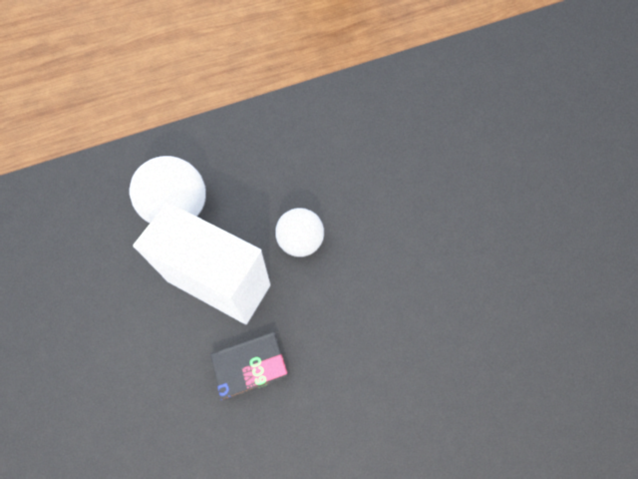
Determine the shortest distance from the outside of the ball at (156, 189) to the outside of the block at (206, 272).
10 millimetres
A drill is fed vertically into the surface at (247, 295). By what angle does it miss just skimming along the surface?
0 deg
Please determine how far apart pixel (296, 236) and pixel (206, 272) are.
81 millimetres
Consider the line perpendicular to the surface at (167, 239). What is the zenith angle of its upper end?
0 deg
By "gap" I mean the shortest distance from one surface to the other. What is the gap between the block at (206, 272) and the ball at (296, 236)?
26 millimetres
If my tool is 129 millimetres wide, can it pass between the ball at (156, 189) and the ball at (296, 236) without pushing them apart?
no
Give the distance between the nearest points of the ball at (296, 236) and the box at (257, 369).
63 millimetres
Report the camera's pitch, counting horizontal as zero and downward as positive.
65 deg
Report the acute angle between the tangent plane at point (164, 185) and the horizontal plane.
23 deg
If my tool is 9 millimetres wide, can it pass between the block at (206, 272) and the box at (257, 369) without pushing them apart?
yes
